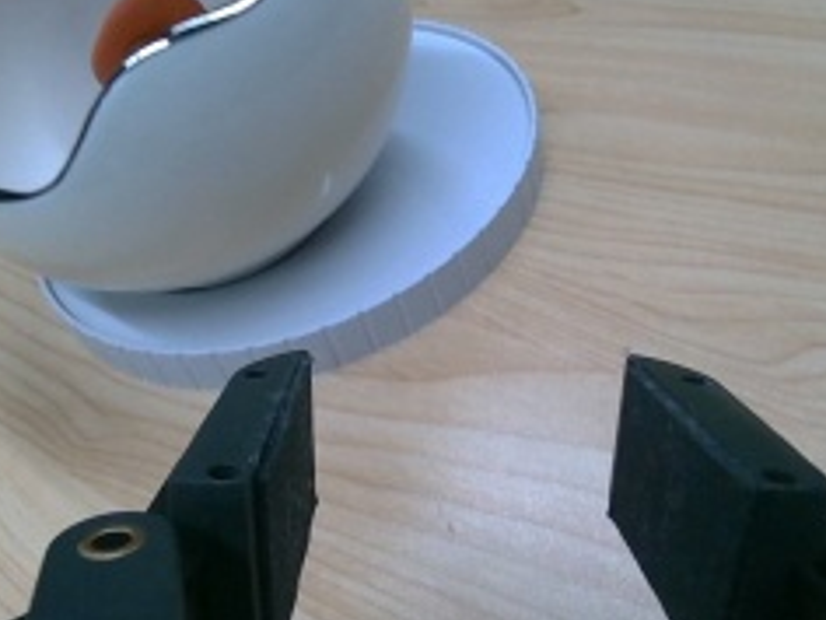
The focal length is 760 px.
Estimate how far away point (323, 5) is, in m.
0.152
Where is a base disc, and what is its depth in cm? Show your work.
Location: (446, 194)
Opposite edges: (135, 370), (533, 97)
Size in pixels = √((533 − 135)² + (370 − 97)²) = 483 px
Real size ≈ 14.4 cm
Distance = focal length × real size / size in pixels = 760 × 14.4 / 483 = 22.7 cm
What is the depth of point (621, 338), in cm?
18.9
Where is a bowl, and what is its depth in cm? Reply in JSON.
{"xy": [190, 141], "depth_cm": 15.1}
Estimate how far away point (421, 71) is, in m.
0.260
